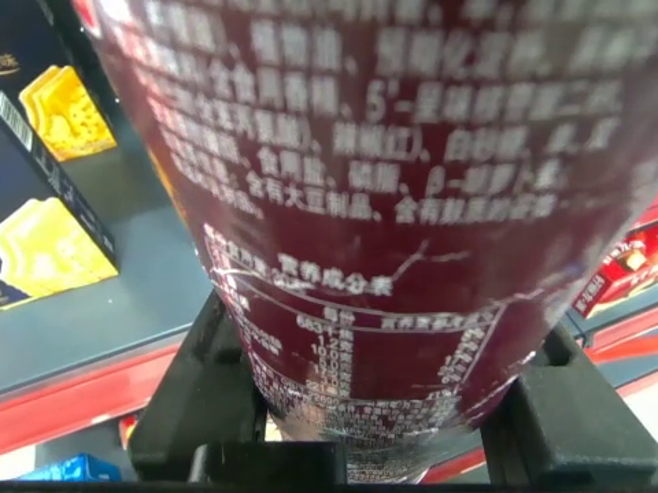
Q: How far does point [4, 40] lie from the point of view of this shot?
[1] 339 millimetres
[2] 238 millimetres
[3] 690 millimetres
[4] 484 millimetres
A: [1]
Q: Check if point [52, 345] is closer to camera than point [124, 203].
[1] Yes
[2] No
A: [1]
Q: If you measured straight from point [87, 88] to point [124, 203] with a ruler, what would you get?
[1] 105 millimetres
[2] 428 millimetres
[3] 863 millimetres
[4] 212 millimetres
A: [1]
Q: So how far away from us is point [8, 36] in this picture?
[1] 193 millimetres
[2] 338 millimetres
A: [2]
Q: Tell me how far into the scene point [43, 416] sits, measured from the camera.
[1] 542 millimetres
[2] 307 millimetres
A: [2]
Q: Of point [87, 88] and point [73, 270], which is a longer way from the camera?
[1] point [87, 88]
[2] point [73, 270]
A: [1]
